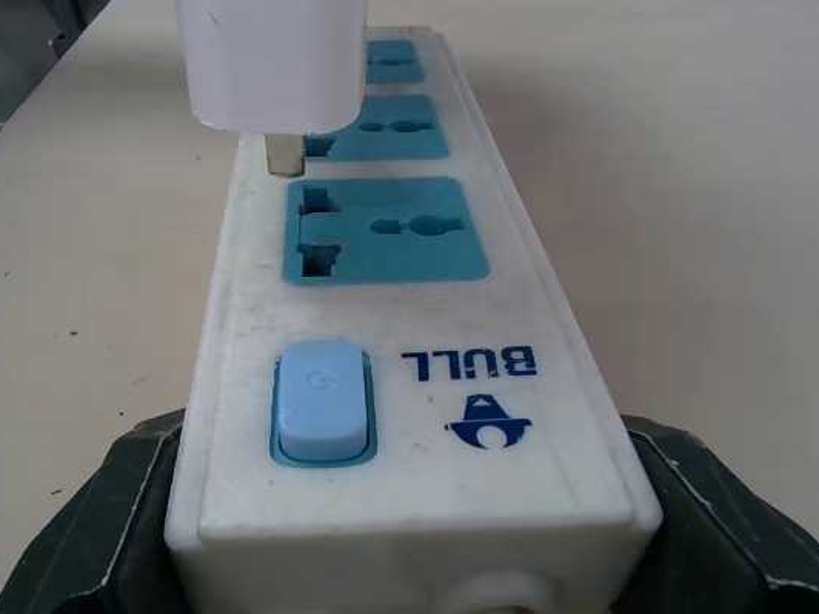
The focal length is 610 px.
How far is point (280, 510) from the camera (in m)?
0.065
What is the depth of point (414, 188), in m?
0.109
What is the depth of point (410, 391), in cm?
7.6
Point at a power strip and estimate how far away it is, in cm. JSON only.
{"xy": [408, 460], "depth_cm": 6.9}
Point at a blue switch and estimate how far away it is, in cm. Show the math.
Position in the image: (320, 407)
Opposite edges: (276, 402), (367, 402)
Apparent span = 367 - 276 = 91 px
True span ≈ 1.1 cm
Depth = focal length · true span / apparent span = 610 · 1.1 / 91 = 7.4 cm
